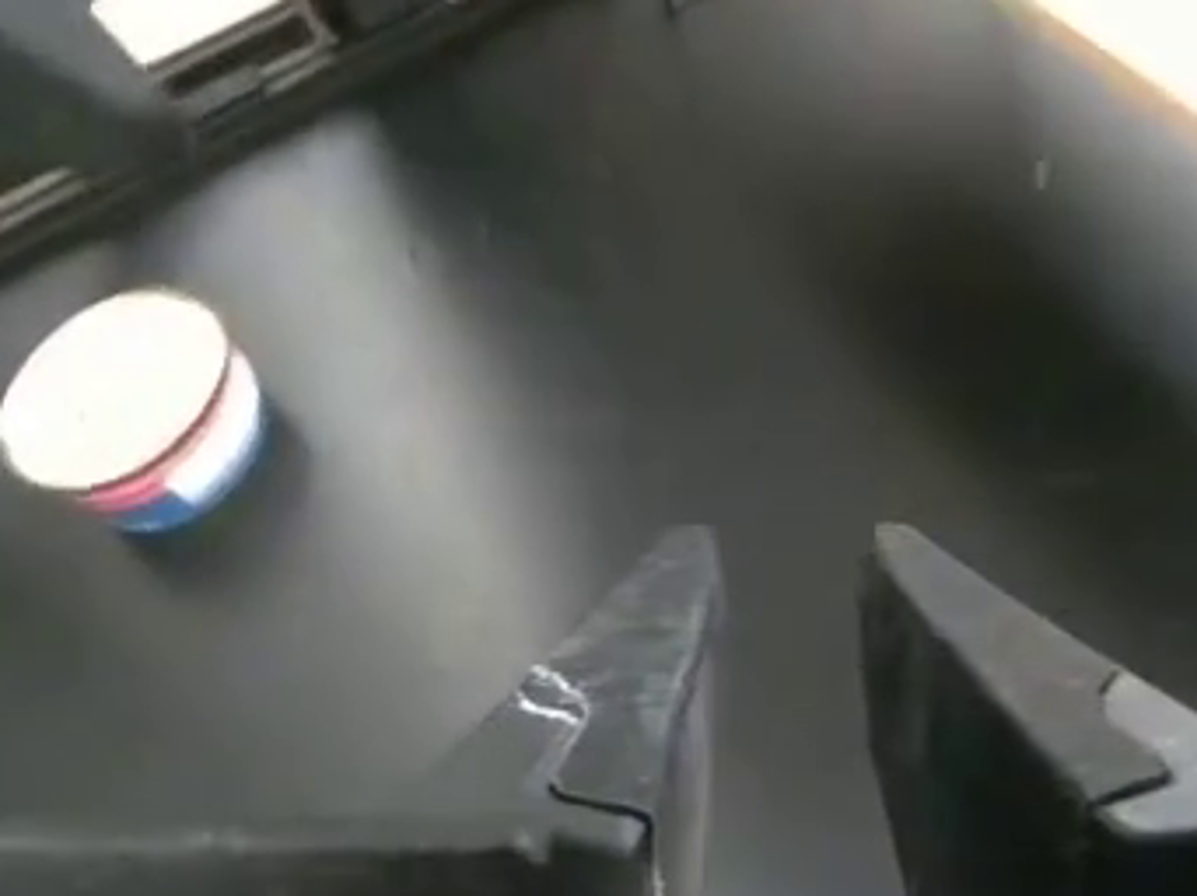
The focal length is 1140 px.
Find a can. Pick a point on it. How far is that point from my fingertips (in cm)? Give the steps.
Where the fingertips would meet: pixel (816, 583), depth ≈ 10.9 cm
Can: pixel (134, 397), depth ≈ 41.5 cm
Ahead = object depth - fingertip depth = 41.5 - 10.9 = 30.6 cm
Right of the fingertips ≈ -22.0 cm
Down from the fingertips ≈ -1.5 cm
Straight-line distance = √(ahead² + right² + down²) = √(30.6² + (-22.0)² + (-1.5)²) = 37.7 cm
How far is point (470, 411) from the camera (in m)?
0.437
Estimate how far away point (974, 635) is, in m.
0.081
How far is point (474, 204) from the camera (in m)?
0.502
